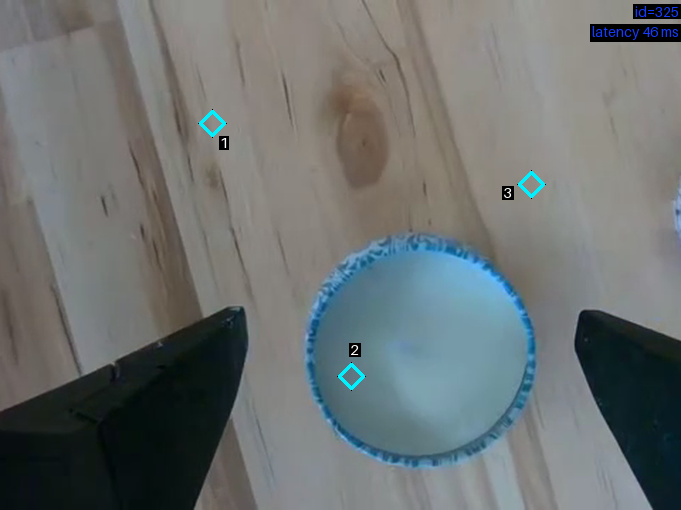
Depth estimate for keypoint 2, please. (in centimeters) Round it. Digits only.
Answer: 12
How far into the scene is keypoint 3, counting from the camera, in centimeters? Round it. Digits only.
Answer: 15
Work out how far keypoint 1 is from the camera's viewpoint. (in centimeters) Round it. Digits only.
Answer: 15
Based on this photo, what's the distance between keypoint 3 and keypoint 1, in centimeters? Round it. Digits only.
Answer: 11
